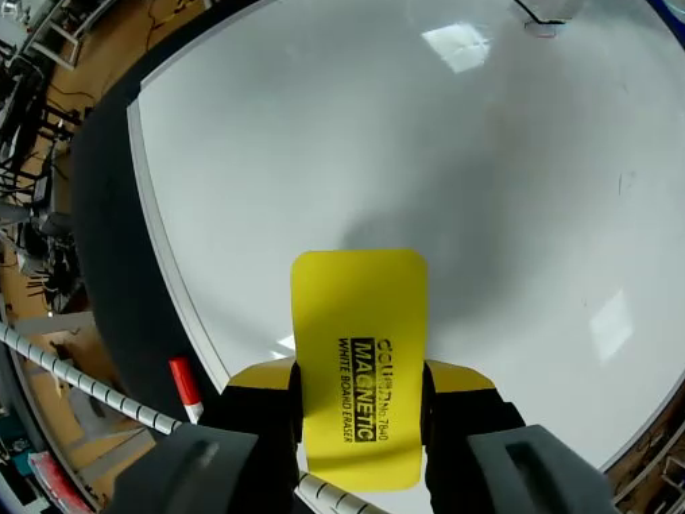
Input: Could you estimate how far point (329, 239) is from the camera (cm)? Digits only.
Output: 16.9
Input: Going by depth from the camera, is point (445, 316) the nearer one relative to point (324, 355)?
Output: no
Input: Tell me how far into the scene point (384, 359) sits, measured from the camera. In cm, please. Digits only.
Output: 9.2
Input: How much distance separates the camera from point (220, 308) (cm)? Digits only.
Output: 17.8
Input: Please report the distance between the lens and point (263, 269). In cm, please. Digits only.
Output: 17.4
